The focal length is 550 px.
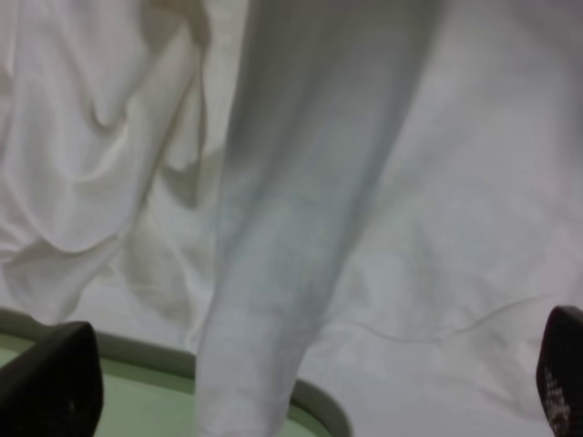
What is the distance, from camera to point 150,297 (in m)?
0.238

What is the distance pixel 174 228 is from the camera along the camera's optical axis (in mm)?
218

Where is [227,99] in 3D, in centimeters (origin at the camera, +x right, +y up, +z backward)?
(-2.1, 3.9, -18.7)

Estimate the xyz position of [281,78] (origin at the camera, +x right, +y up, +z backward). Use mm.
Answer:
(-3, 42, -172)

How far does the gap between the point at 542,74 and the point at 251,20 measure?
0.290ft

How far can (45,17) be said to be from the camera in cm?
17.3

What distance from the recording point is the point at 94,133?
0.623ft

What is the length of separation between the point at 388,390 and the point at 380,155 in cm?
11.3

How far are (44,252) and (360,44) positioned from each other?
0.144 metres

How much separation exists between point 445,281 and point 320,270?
64 millimetres

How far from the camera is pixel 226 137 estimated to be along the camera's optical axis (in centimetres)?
19.4

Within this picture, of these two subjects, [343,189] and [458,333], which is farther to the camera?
[458,333]

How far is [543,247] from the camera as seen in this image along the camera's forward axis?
0.193m

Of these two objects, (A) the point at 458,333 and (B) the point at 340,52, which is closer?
(B) the point at 340,52

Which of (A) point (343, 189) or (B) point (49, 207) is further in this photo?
(B) point (49, 207)

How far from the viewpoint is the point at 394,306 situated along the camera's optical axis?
217mm

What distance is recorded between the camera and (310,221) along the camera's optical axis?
0.518ft

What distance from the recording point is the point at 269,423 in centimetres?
18.7

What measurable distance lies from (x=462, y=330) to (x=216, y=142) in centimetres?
11.9

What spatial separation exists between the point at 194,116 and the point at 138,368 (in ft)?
0.424

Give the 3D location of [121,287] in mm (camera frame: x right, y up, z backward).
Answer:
(-73, -31, -239)
